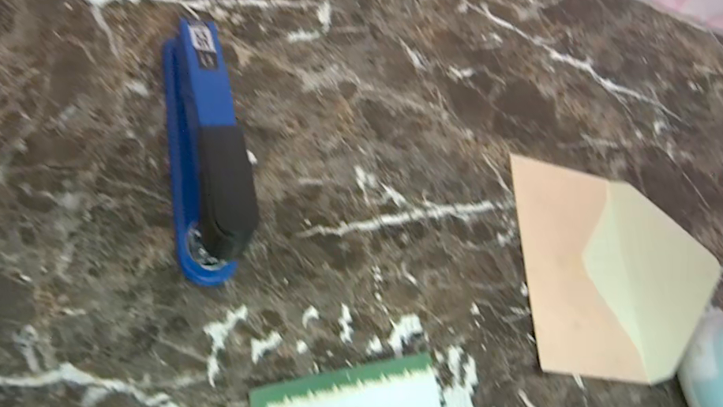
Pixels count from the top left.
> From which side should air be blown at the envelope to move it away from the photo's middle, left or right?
Left
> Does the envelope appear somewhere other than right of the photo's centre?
No
